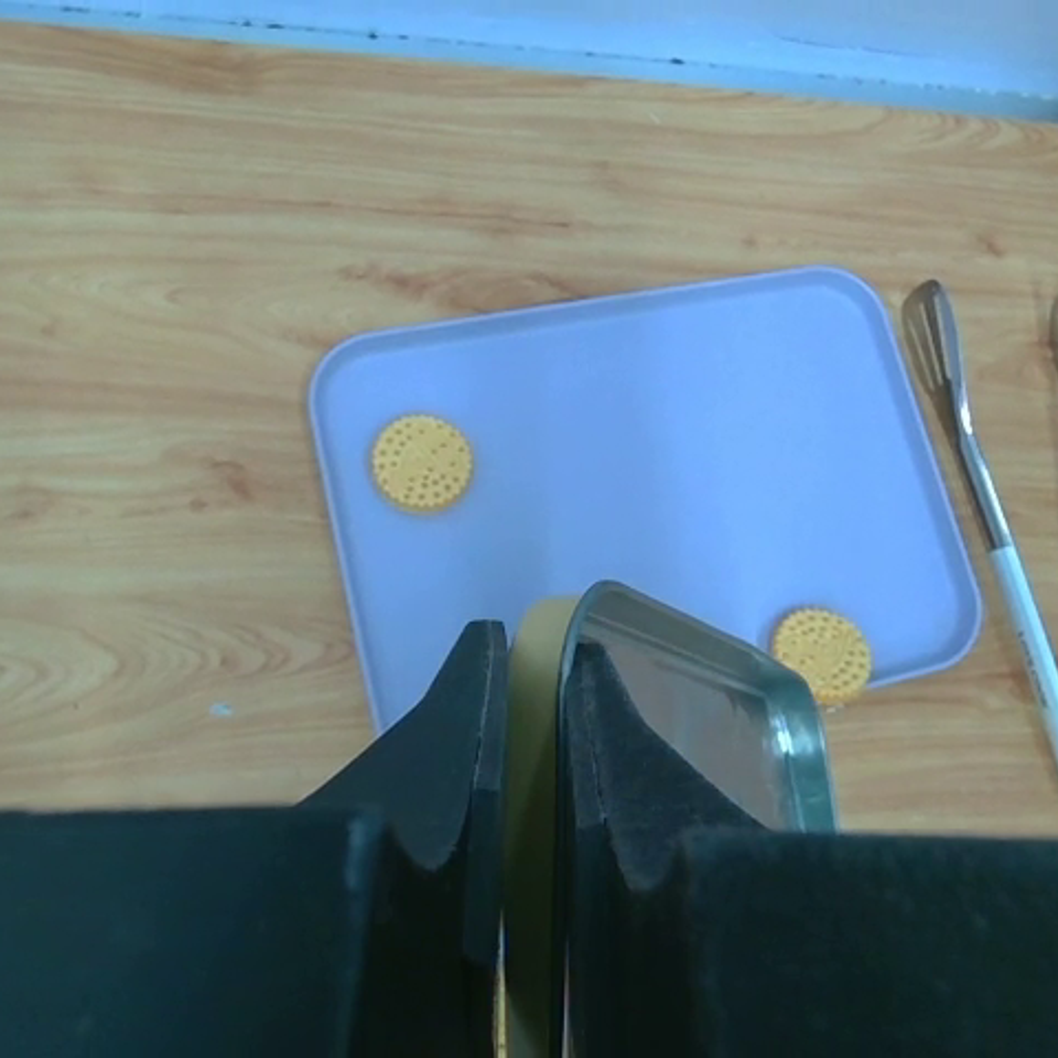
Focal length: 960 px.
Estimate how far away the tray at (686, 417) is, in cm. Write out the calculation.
Physical size: about 31.1 cm
Opposite edges: (339, 550), (934, 462)
Size in pixels = sqrt((934 - 339)^2 + (550 - 462)^2) = 601 px
Depth = focal length * physical size / size in pixels = 960 * 31.1 / 601 = 49.7 cm
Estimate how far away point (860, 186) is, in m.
0.545
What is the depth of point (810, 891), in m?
0.032
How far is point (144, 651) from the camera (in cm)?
42.1
